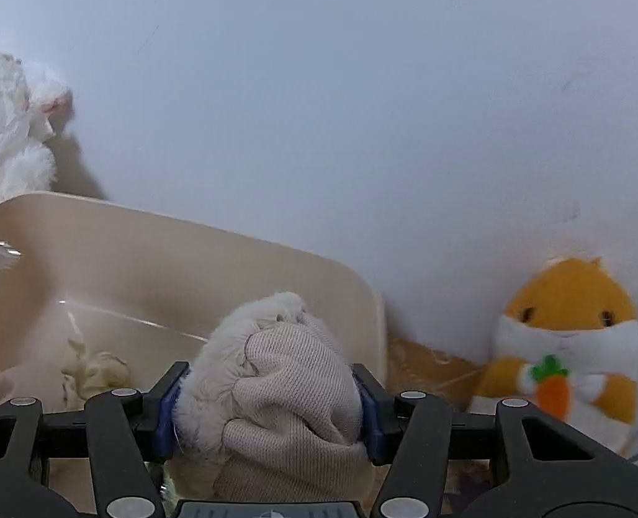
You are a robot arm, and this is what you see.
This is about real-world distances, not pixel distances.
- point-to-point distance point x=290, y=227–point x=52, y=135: 220 mm
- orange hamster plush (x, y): x=566, y=347
